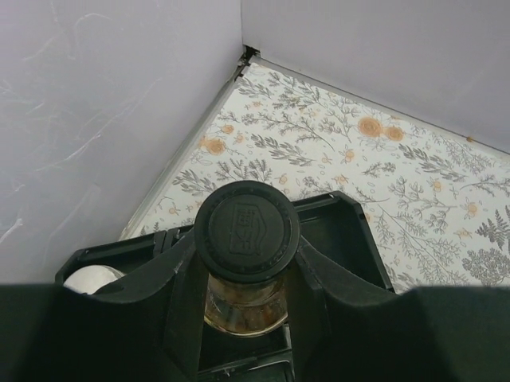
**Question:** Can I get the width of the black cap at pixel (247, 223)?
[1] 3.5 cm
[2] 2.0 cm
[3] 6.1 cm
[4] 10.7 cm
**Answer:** [1] 3.5 cm

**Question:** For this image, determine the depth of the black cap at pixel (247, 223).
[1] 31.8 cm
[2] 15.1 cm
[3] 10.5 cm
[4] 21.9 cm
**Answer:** [3] 10.5 cm

